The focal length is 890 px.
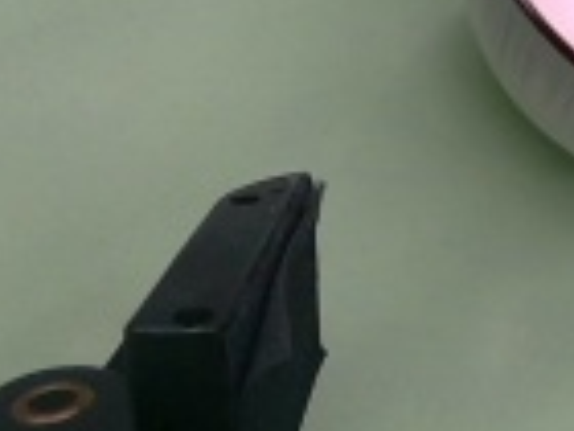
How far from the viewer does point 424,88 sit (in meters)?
0.279

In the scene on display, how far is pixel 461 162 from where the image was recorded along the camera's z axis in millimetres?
271

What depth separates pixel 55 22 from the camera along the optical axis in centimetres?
27.4

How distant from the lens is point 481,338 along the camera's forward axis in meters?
0.252

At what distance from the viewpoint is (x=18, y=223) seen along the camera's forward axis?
0.252m

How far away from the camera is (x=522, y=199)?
268 mm

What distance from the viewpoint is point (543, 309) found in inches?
10.08

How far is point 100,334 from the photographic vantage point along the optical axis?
24.2cm
